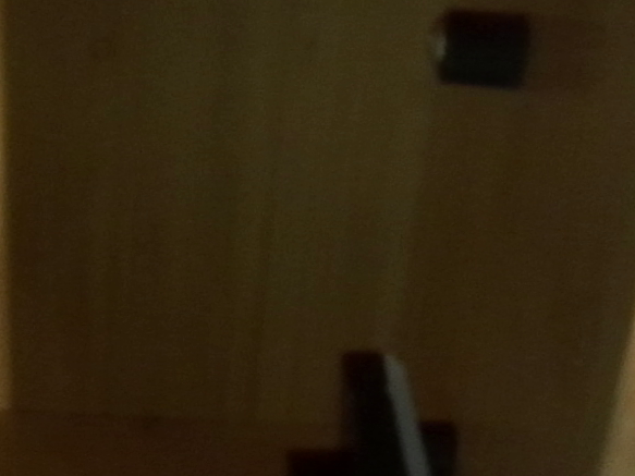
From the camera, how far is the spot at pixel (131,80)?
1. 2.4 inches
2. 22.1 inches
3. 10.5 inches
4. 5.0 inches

3.

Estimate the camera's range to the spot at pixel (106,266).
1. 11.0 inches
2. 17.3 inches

1.

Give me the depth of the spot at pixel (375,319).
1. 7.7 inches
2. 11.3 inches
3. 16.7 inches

2.

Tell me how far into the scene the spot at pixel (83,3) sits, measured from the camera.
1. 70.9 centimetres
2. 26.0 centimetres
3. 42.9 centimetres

2.

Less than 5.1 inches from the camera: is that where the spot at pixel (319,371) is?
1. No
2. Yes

1.

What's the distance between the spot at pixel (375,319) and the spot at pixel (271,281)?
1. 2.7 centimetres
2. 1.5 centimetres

1.

